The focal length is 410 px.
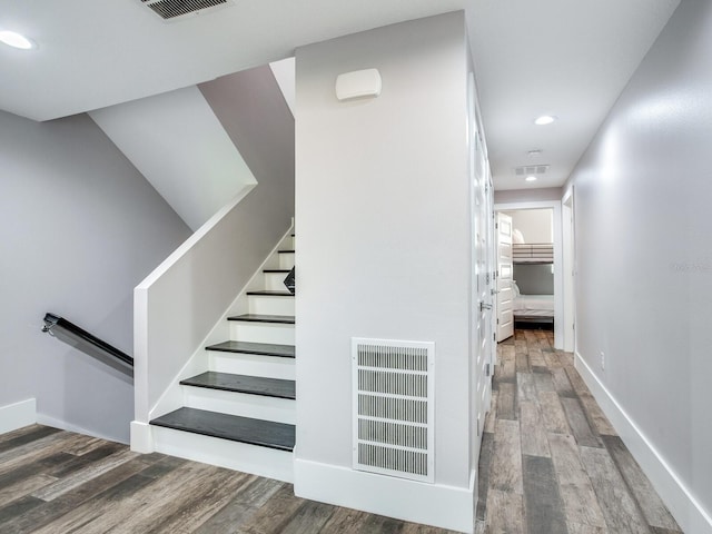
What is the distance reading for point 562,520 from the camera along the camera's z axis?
181cm

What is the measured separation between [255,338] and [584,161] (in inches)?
136

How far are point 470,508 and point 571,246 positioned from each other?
4298mm

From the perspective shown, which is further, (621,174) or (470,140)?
(621,174)

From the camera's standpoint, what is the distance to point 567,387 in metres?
3.86

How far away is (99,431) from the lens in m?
3.26

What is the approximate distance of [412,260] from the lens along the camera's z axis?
1810 millimetres

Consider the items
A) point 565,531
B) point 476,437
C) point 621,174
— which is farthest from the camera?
point 621,174

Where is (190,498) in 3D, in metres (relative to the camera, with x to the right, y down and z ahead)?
(-0.77, 1.09, 1.94)

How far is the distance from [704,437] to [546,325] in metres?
6.74

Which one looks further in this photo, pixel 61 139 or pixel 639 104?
pixel 61 139

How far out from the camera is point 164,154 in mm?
3324

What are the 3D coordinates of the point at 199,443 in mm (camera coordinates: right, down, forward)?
(-865, 976, 2287)

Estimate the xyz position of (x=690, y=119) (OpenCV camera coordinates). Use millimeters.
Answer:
(1375, -606, 1699)

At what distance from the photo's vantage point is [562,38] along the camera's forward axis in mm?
1986

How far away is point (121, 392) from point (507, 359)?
4.15 meters

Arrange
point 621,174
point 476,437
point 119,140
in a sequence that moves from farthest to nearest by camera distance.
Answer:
point 119,140
point 621,174
point 476,437

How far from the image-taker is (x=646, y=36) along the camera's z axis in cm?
200

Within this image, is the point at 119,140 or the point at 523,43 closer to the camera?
the point at 523,43

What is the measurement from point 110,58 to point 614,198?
318 centimetres

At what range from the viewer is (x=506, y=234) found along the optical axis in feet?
20.0

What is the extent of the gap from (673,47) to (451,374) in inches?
69.4

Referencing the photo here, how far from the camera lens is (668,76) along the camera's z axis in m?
1.93
